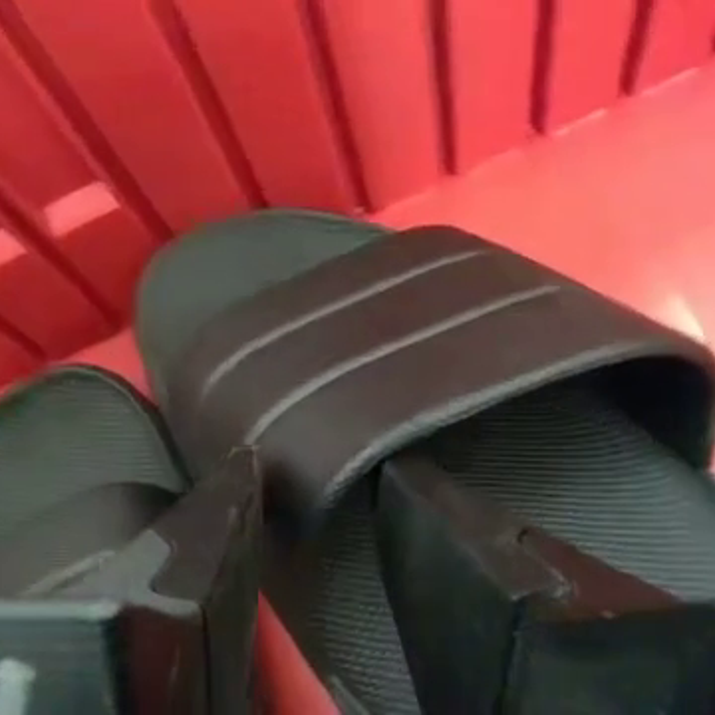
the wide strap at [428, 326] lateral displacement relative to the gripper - Right 2 cm.
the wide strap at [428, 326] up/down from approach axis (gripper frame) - Up 2 cm.
